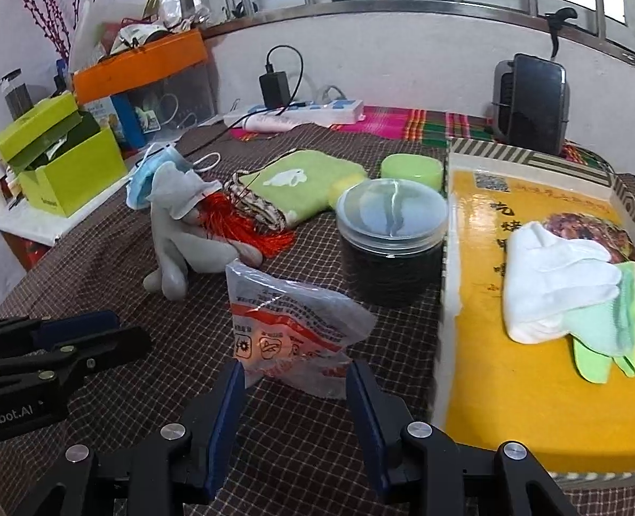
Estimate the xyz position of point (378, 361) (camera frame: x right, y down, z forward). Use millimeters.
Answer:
(36, 60, 183)

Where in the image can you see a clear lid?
[393,242]

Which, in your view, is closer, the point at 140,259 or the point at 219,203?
the point at 219,203

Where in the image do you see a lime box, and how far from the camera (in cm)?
[65,167], 39.3 cm

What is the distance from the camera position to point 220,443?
0.234 feet

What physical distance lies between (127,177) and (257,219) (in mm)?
368

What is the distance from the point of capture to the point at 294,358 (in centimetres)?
16.3

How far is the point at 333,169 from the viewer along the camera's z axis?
1.037 ft

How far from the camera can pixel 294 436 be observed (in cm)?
15.1

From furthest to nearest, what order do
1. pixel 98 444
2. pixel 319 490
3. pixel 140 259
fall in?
pixel 140 259, pixel 98 444, pixel 319 490

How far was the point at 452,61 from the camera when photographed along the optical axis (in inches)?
18.88

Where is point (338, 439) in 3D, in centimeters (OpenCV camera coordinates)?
(1.2, 9.1, 14.8)

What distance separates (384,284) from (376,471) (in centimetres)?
13.9

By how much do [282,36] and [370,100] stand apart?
0.738 ft

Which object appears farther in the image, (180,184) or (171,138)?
(171,138)

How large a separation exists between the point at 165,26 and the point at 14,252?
2.880ft

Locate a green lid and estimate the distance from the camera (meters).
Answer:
[412, 167], 0.236 meters

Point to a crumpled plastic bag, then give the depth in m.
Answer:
(294, 333), 0.161 m

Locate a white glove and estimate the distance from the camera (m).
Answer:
(556, 279), 0.171 m

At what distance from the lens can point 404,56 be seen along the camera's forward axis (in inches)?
20.03

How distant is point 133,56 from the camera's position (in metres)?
0.440

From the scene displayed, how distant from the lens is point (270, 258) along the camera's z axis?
0.262 m

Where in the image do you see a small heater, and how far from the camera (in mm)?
(532, 103), 333 mm
